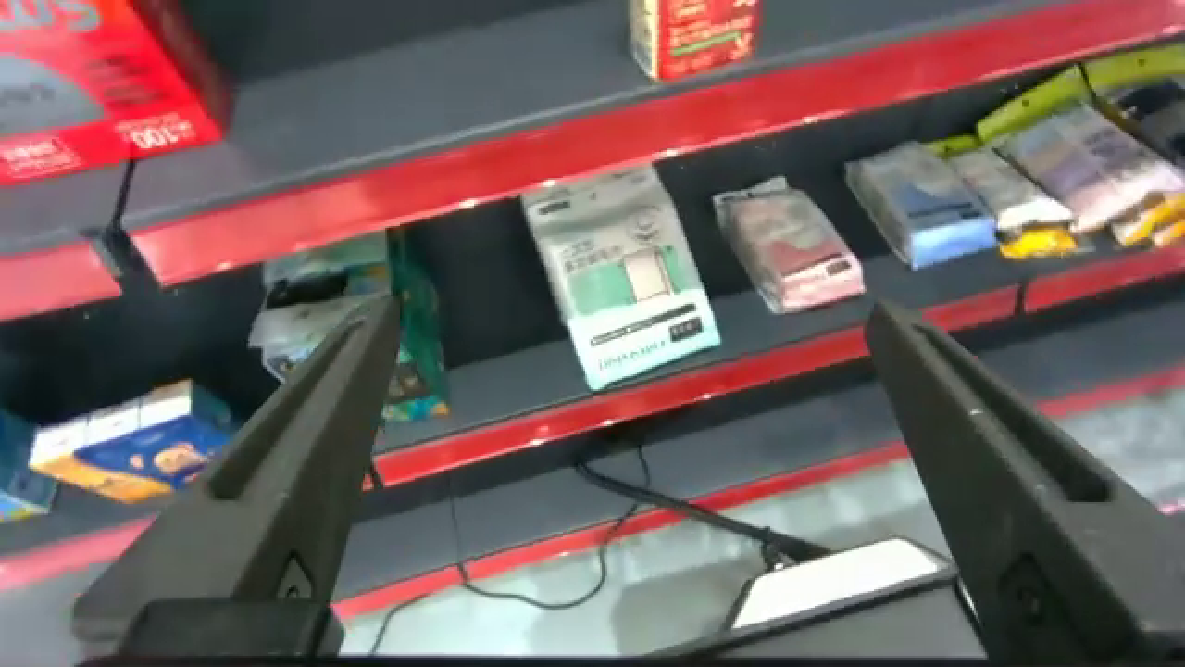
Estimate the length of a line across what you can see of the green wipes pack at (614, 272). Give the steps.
Actual size ≈ 17.7 cm
Opposite edges: (554, 294), (688, 246)
Apparent size = √((688 - 554)² + (294 - 246)²) = 142 px
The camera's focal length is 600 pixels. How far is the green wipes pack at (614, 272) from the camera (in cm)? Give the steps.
Distance from the camera = focal length · actual size / apparent size = 600 · 17.7 / 142 = 74.8 cm
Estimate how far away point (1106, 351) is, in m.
1.179
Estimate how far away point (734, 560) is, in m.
1.120
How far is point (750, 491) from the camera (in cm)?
110.3
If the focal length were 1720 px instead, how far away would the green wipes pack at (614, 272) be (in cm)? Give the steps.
Distance from the camera = focal length · actual size / apparent size = 1720 · 17.7 / 142 = 214.4 cm
